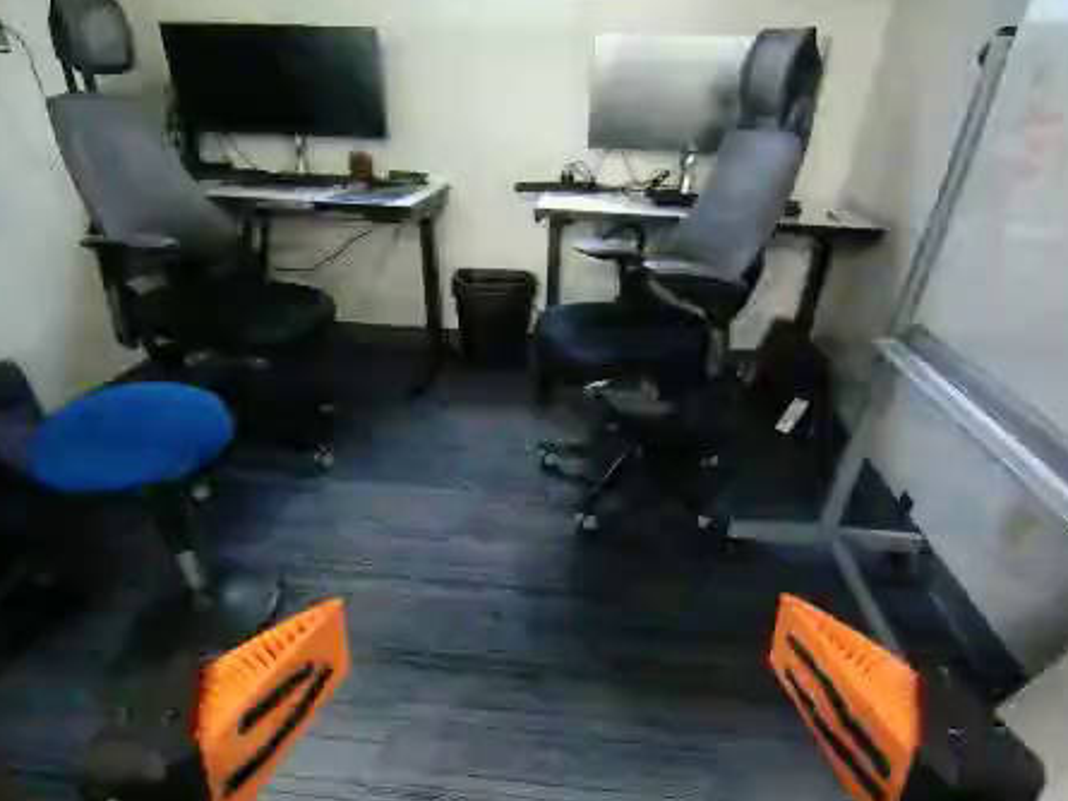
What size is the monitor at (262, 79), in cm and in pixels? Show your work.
True span ~ 78.5 cm
Endpoints: (175, 77), (383, 83)
Span in the image = sqrt((383 - 175)**2 + (83 - 77)**2) = 208 px
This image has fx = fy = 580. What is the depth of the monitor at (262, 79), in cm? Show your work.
Distance = focal length * true span / span in the image = 580 * 78.5 / 208 = 218.9 cm
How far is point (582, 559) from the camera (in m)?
1.62
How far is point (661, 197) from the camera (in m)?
2.19
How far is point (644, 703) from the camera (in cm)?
124.3
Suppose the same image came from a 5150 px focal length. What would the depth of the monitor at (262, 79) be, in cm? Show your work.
Distance = focal length * true span / span in the image = 5150 * 78.5 / 208 = 1943.6 cm
